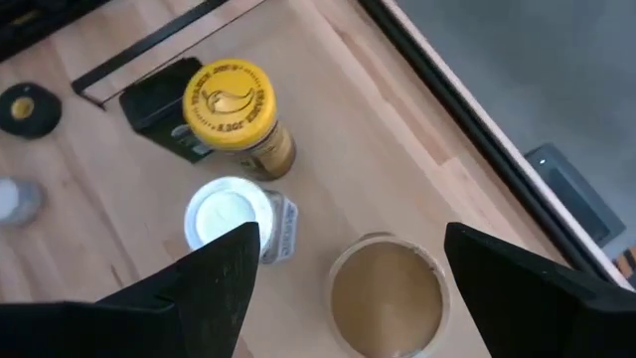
How much should the hand move in the plane normal to the approach direction to point right at the yellow-lidded jar @ (229, 97) in centimeters? A rough figure will do. Positive means right and up.
-6, 4

How far in front of the end effector tip, along its axis, is the yellow-lidded jar @ (229, 97) in centimeters? A rough figure will do.
7

